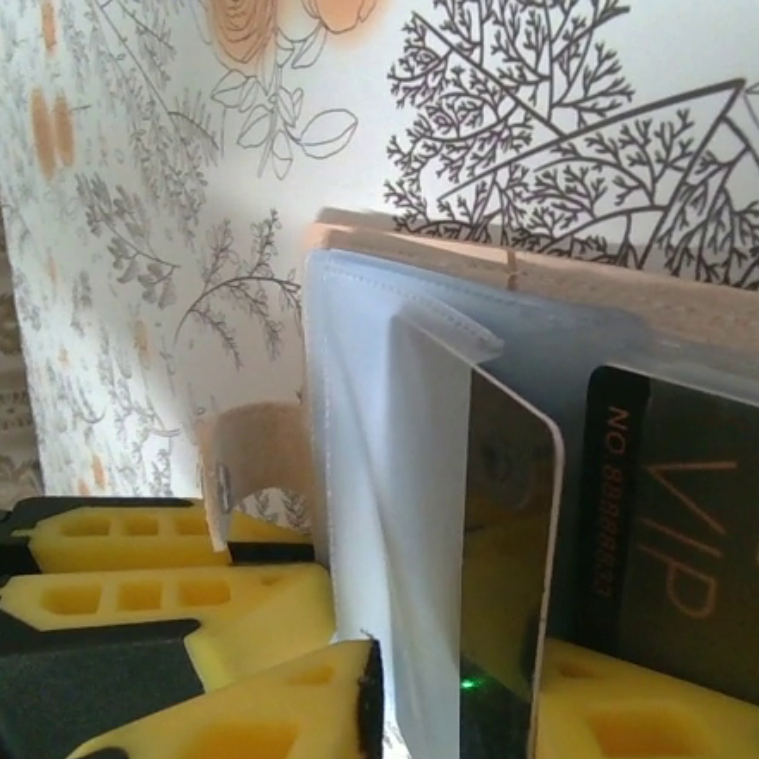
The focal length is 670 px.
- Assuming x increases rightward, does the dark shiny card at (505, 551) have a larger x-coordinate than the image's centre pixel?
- yes
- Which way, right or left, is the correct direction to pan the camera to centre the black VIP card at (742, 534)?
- right
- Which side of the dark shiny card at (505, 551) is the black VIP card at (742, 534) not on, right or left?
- left
